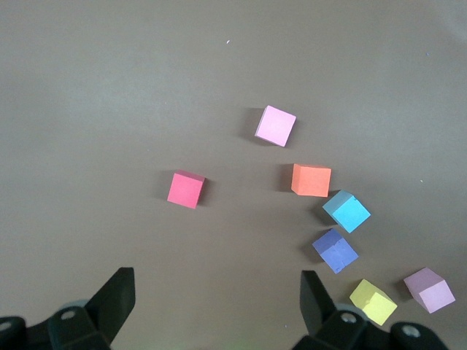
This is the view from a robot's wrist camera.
Input: Would a coin placed midway between the pink cube at pixel (187, 184) and the yellow block at pixel (368, 298) be on the right of the yellow block at pixel (368, 298) in the photo?
Output: No
Input: Suppose the robot picks up the pink block at pixel (276, 123), then the yellow block at pixel (368, 298). Which way does its hand move between the picks, right or left?
Output: Right
Input: In this frame rotated by 180 degrees, is the pink cube at pixel (187, 184) to the right or left of the purple block at pixel (336, 251)?
Output: Right
Input: If this photo were flipped upside down, would the orange block at pixel (310, 179) appear above the yellow block at pixel (368, 298)?
Output: No
Input: In image coordinates where y increases downward, which object has the smaller y value: the yellow block at pixel (368, 298) or the orange block at pixel (310, 179)?
Output: The orange block
